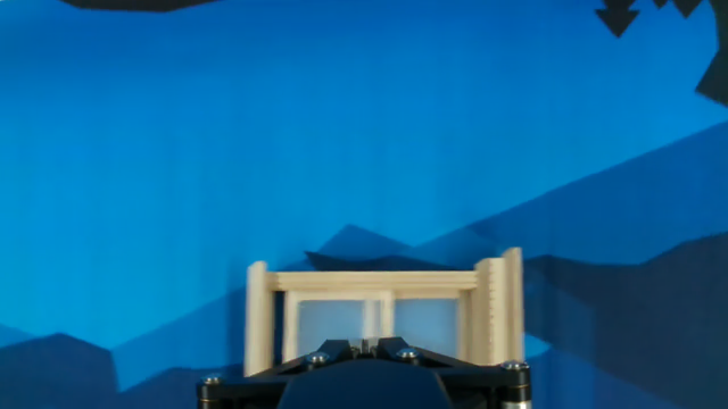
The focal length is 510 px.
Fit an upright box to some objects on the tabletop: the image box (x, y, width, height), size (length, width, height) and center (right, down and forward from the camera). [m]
1. wooden frame: [245, 248, 279, 128], [0.150, 0.063, 0.025], [0.010, 0.058, 0.283] m

